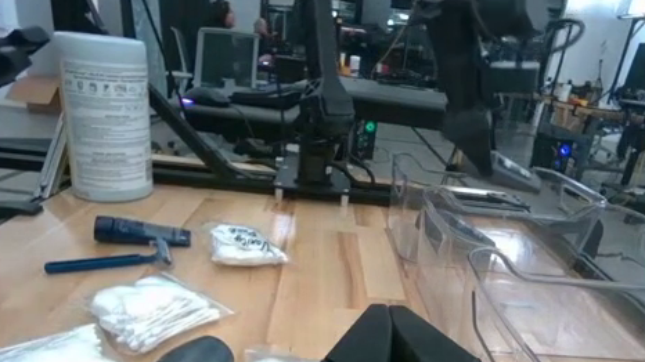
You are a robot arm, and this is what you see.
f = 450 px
Is the white packet @ <144, 311> closest to the left or right edge of the photo?
=> left
Cropping slivers off the image's upper edge, which object is lost sooner, the white canister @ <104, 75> or the white packet @ <144, 311>?
=> the white canister
If a flash went off at the camera, which object would its light reach first, the white canister or the white packet @ <144, 311>?
=> the white packet
If the photo is trimmed a little at a time from the bottom, which of the white canister or the white packet @ <144, 311> gets cut off first?
=> the white packet
